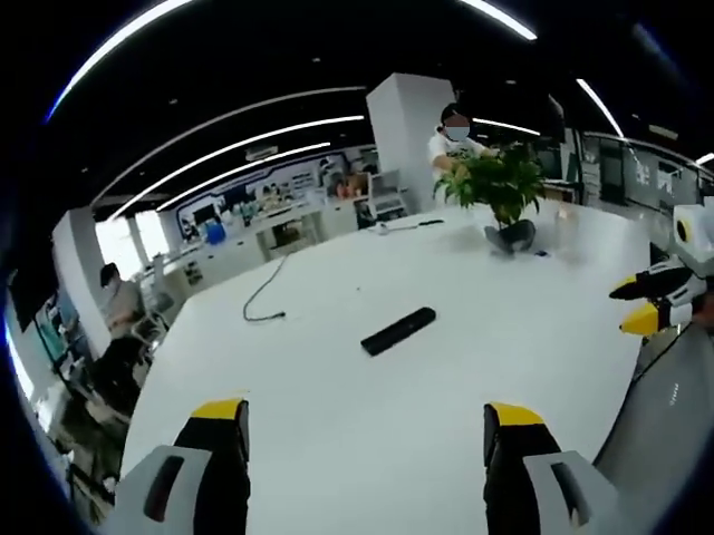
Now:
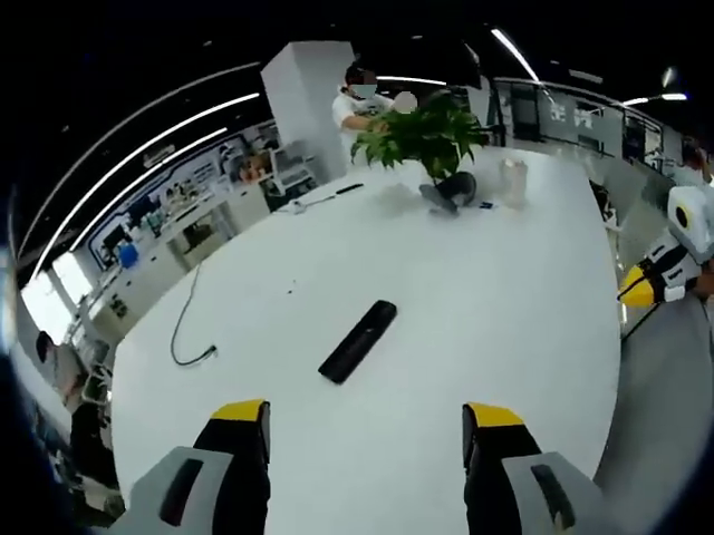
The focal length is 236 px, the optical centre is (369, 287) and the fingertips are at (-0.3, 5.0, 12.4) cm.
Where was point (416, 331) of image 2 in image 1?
[450, 335]
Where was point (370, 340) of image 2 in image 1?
[408, 331]
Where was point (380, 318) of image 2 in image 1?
[421, 319]
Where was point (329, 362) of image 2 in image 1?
[371, 339]
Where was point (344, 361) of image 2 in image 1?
[382, 340]
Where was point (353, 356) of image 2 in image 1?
[390, 338]
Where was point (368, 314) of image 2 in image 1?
[412, 314]
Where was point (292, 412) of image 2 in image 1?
[328, 369]
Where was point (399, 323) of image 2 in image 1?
[436, 326]
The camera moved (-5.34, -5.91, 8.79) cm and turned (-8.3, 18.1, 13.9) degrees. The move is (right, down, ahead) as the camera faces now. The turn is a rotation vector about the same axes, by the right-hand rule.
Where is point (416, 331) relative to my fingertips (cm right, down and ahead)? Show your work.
Same point in image 1: (450, 335)
Lens distortion: too large to triangulate
Estimated depth: about 33.1 cm
Right of the camera: about 6.8 cm
Down from the camera: about 6.4 cm
From the fingertips = (right, down, depth) - fingertips = (6.8, 6.4, 33.1) - (-0.3, 5.0, 12.4) = (7.1, 1.4, 20.7) cm
Between the fingers? no
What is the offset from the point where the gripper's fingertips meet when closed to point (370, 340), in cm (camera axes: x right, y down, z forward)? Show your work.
Same point in image 1: (408, 331)
Lens distortion: small
Without the rotation = (408, 331) rotated by (8.3, -18.1, -13.9) degrees = (339, 295)
Parallax in y = 295 - 340 = -45 px
Pixels from centre = 295 - 287 = 8 px
Depth = (focal length * move down - pixels from centre * move ahead) / parallax = (236 * (-5.91) - 8 * 8.79) / (-45) = (-1394.76 - 70.32) / (-45) = -1465.08 / (-45) = 32.6 cm
Right of the camera: about 0.2 cm
Down from the camera: about 7.5 cm
From the fingertips = (right, down, depth) - fingertips = (0.2, 7.5, 32.6) - (-0.3, 5.0, 12.4) = (0.5, 2.5, 20.2) cm
Between the fingers? no
